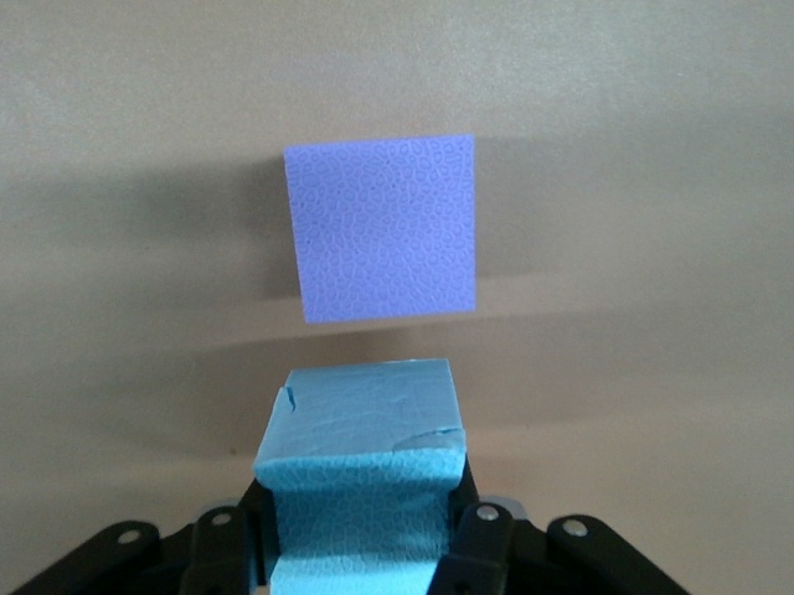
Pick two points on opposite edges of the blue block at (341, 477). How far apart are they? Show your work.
Real span ~ 5.6 cm
Edges: (256, 477), (460, 477)
Apparent span = 460 - 256 = 204 px
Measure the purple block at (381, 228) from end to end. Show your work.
Real span ~ 5.8 cm
Edges: (294, 235), (472, 221)
Apparent span = sqrt((472 - 294)**2 + (235 - 221)**2) = 179 px
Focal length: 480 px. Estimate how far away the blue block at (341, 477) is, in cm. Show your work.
Depth = focal length * real span / apparent span = 480 * 5.6 / 204 = 13.2 cm
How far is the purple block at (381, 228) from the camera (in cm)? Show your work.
Depth = focal length * real span / apparent span = 480 * 5.8 / 179 = 15.6 cm
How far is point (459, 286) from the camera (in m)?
0.164
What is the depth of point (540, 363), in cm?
24.4
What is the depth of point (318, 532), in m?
0.134
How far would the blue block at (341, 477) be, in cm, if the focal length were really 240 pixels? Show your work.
Depth = focal length * real span / apparent span = 240 * 5.6 / 204 = 6.6 cm
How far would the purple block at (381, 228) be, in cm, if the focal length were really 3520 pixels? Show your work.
Depth = focal length * real span / apparent span = 3520 * 5.8 / 179 = 114.1 cm
